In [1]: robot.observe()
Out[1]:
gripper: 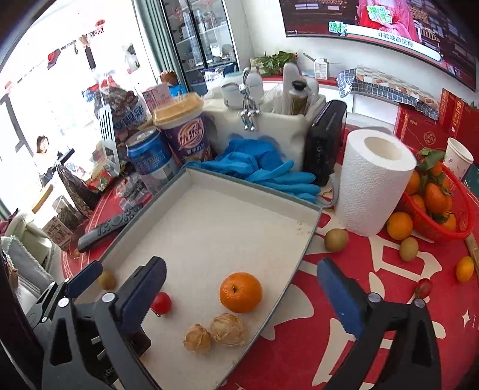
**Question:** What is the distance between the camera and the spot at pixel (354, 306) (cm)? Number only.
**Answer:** 6.1

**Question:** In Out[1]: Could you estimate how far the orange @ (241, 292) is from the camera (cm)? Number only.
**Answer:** 14.0

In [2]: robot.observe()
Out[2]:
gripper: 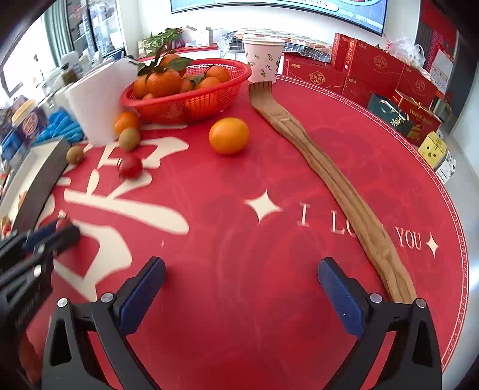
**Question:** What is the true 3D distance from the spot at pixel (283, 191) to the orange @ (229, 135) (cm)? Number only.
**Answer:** 6.4

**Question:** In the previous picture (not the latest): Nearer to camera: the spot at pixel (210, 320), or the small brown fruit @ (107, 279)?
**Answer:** spot at pixel (210, 320)

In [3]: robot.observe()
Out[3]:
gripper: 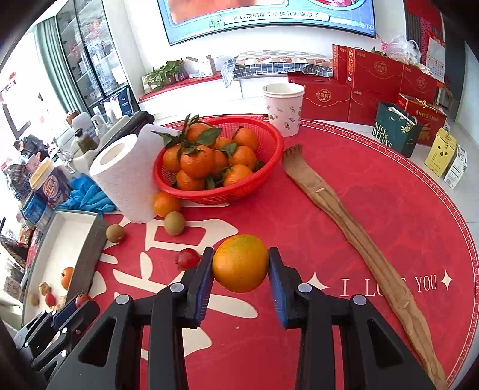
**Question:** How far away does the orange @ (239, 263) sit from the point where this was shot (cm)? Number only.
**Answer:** 9.6

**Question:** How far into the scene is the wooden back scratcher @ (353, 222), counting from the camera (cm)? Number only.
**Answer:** 17.3

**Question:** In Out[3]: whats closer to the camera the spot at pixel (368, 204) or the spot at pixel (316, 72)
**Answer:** spot at pixel (368, 204)

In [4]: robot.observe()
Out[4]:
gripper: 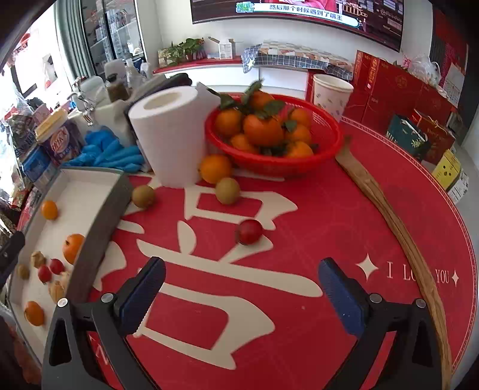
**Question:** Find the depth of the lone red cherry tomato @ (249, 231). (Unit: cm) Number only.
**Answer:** 15.5

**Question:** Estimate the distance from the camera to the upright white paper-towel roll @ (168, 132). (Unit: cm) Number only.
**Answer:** 15.4

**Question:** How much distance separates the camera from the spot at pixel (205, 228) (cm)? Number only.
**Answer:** 18.0

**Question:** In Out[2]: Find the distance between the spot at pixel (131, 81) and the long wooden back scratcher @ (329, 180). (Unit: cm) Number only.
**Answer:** 27.7

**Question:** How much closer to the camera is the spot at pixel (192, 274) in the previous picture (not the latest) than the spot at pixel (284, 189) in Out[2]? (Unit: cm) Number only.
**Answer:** 5.4

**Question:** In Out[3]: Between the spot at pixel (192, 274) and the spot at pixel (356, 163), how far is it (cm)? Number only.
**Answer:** 27.0

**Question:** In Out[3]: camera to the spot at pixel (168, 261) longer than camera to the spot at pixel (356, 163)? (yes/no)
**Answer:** No

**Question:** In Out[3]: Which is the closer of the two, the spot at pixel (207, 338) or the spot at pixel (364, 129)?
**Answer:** spot at pixel (207, 338)

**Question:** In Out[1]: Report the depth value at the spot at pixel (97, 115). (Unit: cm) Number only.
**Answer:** 29.7

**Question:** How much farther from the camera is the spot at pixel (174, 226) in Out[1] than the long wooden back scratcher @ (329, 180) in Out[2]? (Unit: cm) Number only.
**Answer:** 10.0

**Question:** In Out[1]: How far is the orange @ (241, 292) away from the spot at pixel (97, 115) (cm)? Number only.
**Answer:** 46.5

